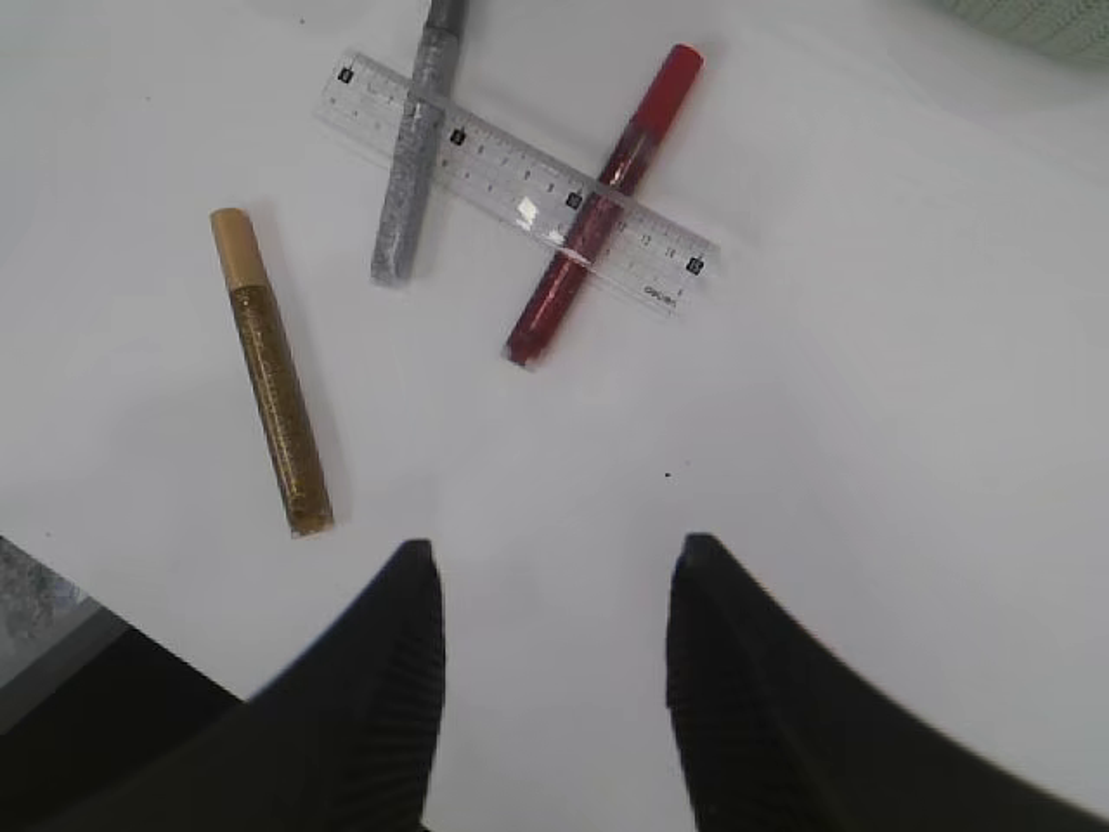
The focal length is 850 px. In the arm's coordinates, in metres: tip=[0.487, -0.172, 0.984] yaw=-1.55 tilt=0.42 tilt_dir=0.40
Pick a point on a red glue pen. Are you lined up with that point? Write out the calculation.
Red glue pen: at (633, 155)
Going straight down, the gripper lands at: (625, 432)
Gap right in the picture ~ 0.002 m
Gap up in the picture ~ 0.102 m
Picture right, in the arm's axes = (cos(yaw), sin(yaw)) = (cos(-1.55), sin(-1.55)) = (0.021, -1.000)
Picture up, in the arm's axes = (-sin(yaw), cos(yaw)) = (1.000, 0.021)
Move = gap right * picture right + gap up * picture up = 0.002 * (0.021, -1.000) + 0.102 * (1.000, 0.021) = (0.102, 0.000) m
Target = tip + move = (0.487, -0.172) + (0.102, 0.000) = (0.589, -0.172) m
Length of the move = sqrt(0.102**2 + 0.000**2) = 0.102 m
Lined up (within 0.02 m)? 0.102 >= 0.02, so no
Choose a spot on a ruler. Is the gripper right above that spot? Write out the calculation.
Ruler: at (652, 260)
Going straight down, the gripper lands at: (625, 432)
Gap right in the picture ~ 0.009 m
Gap up in the picture ~ 0.063 m
Picture right, in the arm's axes = (cos(yaw), sin(yaw)) = (cos(-1.55), sin(-1.55)) = (0.021, -1.000)
Picture up, in the arm's axes = (-sin(yaw), cos(yaw)) = (1.000, 0.021)
Move = gap right * picture right + gap up * picture up = 0.009 * (0.021, -1.000) + 0.063 * (1.000, 0.021) = (0.063, -0.008) m
Target = tip + move = (0.487, -0.172) + (0.063, -0.008) = (0.550, -0.180) m
Length of the move = sqrt(0.063**2 + (-0.008)**2) = 0.064 m
Lined up (within 0.02 m)? 0.064 >= 0.02, so no
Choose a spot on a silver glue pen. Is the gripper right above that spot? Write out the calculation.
Silver glue pen: at (437, 56)
Going straight down, the gripper lands at: (625, 432)
Gap right in the picture ~ -0.071 m
Gap up in the picture ~ 0.142 m
Picture right, in the arm's axes = (cos(yaw), sin(yaw)) = (cos(-1.55), sin(-1.55)) = (0.021, -1.000)
Picture up, in the arm's axes = (-sin(yaw), cos(yaw)) = (1.000, 0.021)
Move = gap right * picture right + gap up * picture up = -0.071 * (0.021, -1.000) + 0.142 * (1.000, 0.021) = (0.141, 0.074) m
Target = tip + move = (0.487, -0.172) + (0.141, 0.074) = (0.628, -0.098) m
Length of the move = sqrt(0.141**2 + 0.074**2) = 0.159 m
Lined up (within 0.02 m)? 0.159 >= 0.02, so no
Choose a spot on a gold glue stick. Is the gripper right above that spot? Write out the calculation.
Gold glue stick: at (295, 455)
Going straight down, the gripper lands at: (625, 432)
Gap right in the picture ~ -0.125 m
Gap up in the picture ~ -0.008 m
Picture right, in the arm's axes = (cos(yaw), sin(yaw)) = (cos(-1.55), sin(-1.55)) = (0.021, -1.000)
Picture up, in the arm's axes = (-sin(yaw), cos(yaw)) = (1.000, 0.021)
Move = gap right * picture right + gap up * picture up = -0.125 * (0.021, -1.000) + (-0.008) * (1.000, 0.021) = (-0.011, 0.125) m
Target = tip + move = (0.487, -0.172) + (-0.011, 0.125) = (0.476, -0.047) m
Length of the move = sqrt((-0.011)**2 + 0.125**2) = 0.125 m
Lined up (within 0.02 m)? 0.125 >= 0.02, so no
